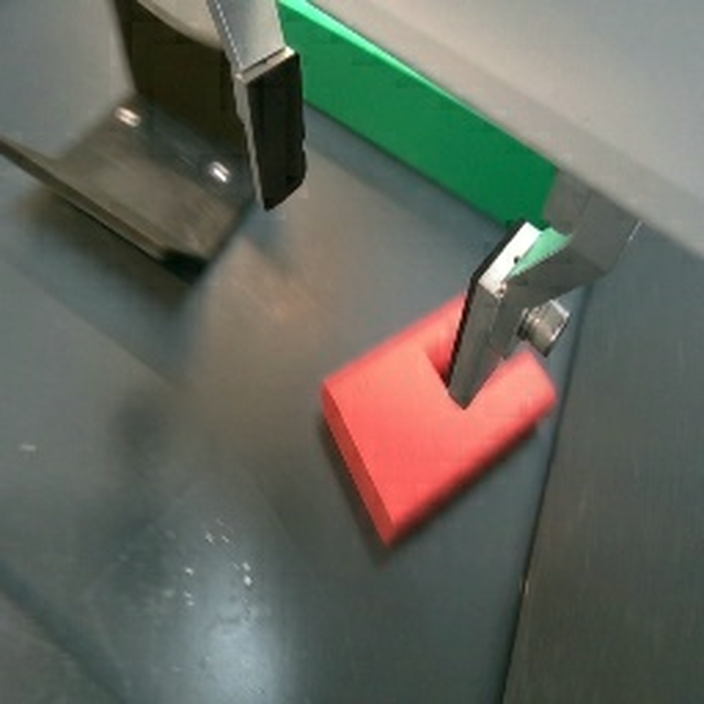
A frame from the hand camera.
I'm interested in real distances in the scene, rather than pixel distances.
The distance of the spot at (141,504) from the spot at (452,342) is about 15.9 cm.
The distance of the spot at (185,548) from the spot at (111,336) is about 9.8 cm.
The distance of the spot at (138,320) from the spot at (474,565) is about 19.6 cm.
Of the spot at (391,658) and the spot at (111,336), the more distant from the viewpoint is the spot at (111,336).
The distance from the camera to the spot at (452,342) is 21.9 cm.
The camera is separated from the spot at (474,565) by 19.6 cm.
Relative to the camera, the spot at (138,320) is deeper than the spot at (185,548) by 4.6 cm.
